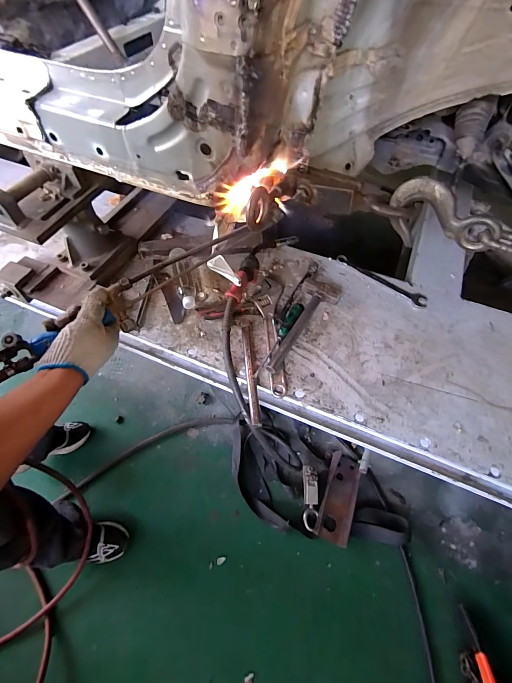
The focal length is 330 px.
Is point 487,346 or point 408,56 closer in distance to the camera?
point 408,56

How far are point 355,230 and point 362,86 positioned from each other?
140.6cm

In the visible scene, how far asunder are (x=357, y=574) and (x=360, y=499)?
22.2cm

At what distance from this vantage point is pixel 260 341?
86.4 centimetres

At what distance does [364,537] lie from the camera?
1076mm

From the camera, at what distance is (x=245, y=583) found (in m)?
1.02

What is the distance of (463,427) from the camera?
0.74 meters

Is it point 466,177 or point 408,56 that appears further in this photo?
point 466,177

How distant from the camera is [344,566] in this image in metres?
1.06

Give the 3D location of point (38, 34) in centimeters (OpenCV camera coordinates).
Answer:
(-53.8, -75.7, 80.9)

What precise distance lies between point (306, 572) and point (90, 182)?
1.27 metres

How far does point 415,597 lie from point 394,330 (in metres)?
0.85

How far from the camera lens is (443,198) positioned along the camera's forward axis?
463mm

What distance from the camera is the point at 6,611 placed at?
0.95 metres

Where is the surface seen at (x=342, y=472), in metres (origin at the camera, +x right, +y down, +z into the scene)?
(0.311, 0.470, 1.178)

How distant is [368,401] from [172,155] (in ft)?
2.13

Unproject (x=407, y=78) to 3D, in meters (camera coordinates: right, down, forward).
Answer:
(0.267, -0.463, 0.577)

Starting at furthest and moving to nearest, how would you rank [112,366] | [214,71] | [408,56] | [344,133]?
[112,366]
[344,133]
[408,56]
[214,71]

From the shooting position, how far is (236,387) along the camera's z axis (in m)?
0.79

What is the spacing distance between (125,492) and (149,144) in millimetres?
1058

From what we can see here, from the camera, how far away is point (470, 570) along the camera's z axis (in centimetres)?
103.7

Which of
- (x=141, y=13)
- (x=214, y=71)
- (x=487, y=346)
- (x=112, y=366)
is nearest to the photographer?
(x=214, y=71)

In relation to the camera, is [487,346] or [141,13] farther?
[141,13]
